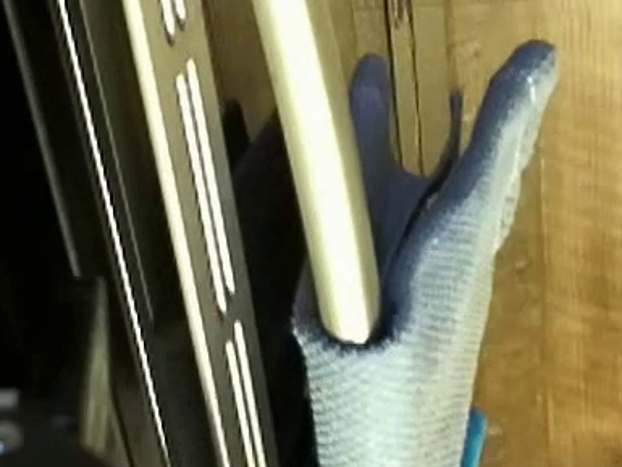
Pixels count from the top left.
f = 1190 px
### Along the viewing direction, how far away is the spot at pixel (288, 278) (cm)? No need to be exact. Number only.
60

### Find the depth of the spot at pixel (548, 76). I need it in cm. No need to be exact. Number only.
72

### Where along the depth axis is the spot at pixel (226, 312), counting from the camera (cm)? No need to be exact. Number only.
49

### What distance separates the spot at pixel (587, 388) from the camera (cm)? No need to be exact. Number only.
154

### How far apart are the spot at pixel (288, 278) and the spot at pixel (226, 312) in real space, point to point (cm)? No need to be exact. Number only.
12

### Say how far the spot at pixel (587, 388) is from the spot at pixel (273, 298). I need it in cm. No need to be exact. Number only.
104

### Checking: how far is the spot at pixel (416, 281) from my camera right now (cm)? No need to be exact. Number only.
51

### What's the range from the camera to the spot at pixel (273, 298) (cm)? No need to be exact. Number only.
59

